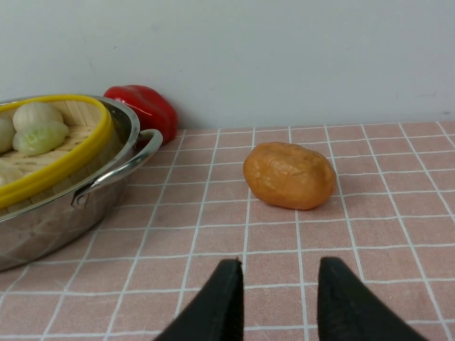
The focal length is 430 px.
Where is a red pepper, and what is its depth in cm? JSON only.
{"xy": [155, 112], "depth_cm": 52.4}
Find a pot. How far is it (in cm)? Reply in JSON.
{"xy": [2, 243], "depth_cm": 34.2}
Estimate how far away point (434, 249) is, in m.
0.354
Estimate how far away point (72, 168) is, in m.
0.369
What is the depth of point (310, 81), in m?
0.546
